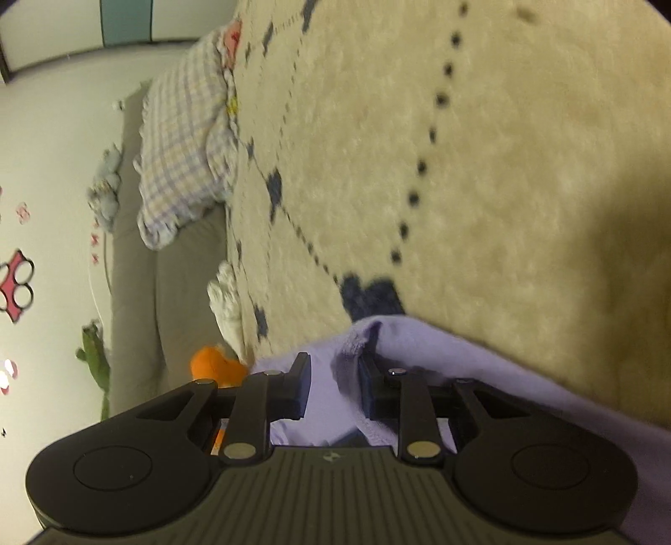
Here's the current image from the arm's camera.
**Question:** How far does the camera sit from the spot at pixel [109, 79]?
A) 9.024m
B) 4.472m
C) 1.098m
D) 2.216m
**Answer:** C

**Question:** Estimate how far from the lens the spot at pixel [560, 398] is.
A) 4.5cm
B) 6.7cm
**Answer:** B

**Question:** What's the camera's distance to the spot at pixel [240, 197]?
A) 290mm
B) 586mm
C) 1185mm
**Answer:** B

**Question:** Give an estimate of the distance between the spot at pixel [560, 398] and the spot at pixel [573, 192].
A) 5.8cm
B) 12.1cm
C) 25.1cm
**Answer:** A

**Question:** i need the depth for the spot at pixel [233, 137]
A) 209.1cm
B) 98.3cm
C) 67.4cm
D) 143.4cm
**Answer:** C

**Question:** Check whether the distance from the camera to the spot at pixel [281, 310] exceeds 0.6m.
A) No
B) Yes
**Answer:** A

